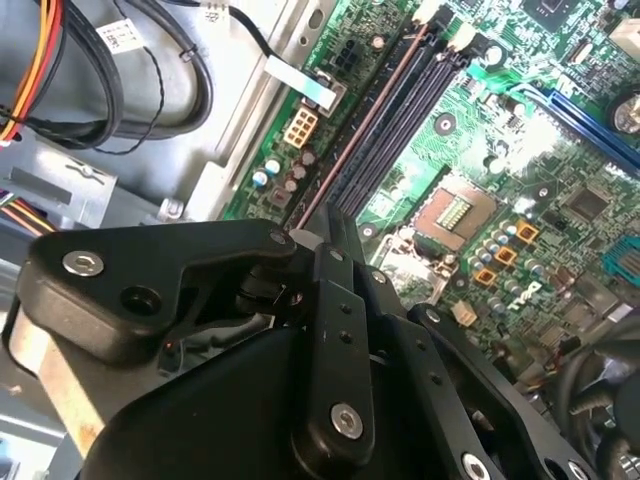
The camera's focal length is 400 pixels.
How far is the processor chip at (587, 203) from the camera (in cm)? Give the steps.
Real size ≈ 1.6 cm
Edges: (579, 215), (595, 193)
Apparent size = √((595 - 579)² + (215 - 193)²) = 27 px
Distance from the camera = focal length · real size / apparent size = 400 · 1.6 / 27 = 23.7 cm
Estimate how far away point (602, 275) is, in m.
0.256
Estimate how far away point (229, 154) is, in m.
0.232
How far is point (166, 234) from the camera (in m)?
0.088
